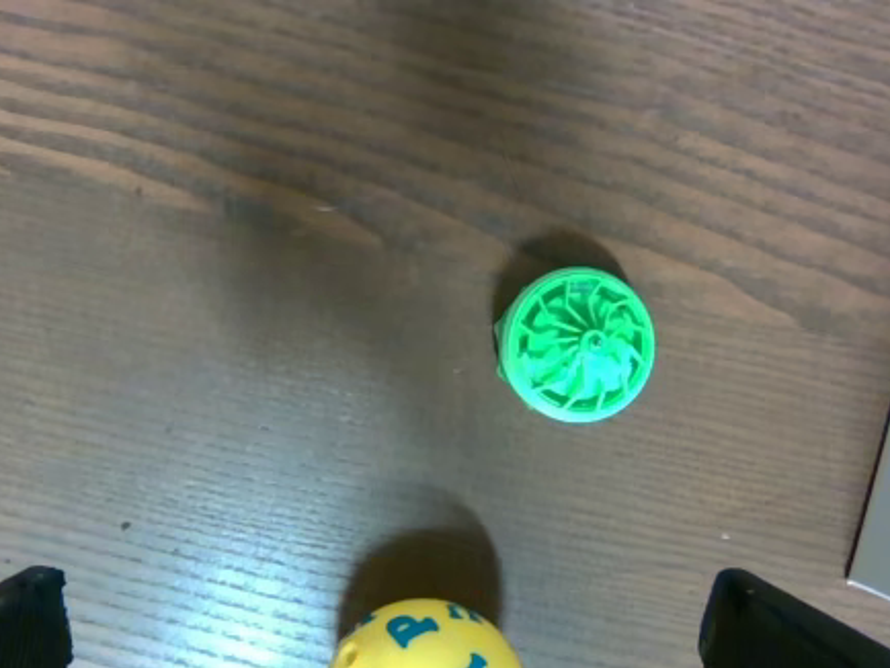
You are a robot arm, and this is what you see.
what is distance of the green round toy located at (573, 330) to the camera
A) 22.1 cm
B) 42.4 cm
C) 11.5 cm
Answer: A
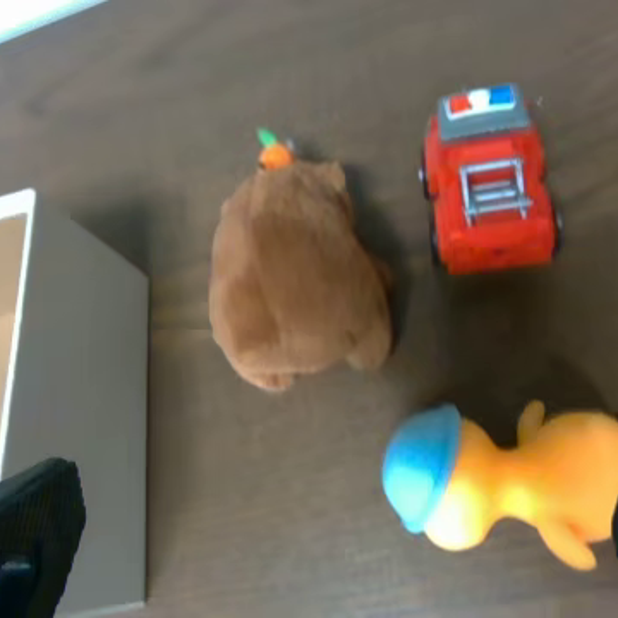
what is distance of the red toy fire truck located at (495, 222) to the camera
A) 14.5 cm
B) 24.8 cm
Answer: B
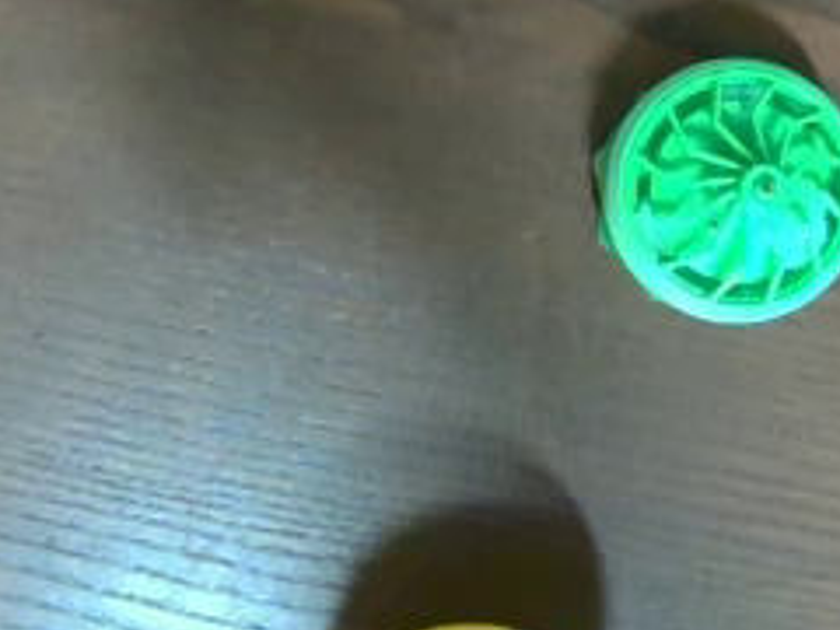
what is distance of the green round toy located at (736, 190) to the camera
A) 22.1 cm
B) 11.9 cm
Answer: A
